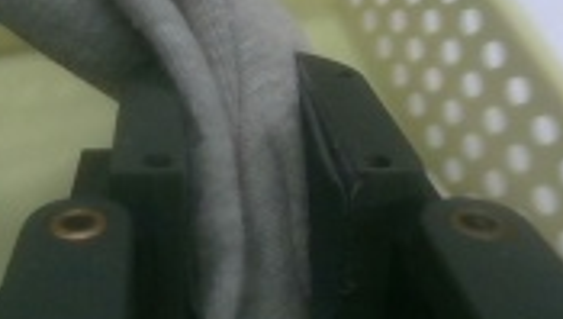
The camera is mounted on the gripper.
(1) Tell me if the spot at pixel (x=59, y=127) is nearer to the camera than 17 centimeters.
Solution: No
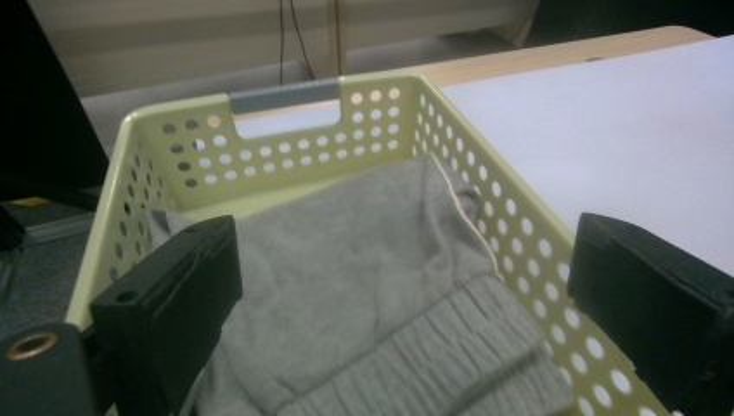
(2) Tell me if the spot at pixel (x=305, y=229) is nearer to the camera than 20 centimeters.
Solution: No
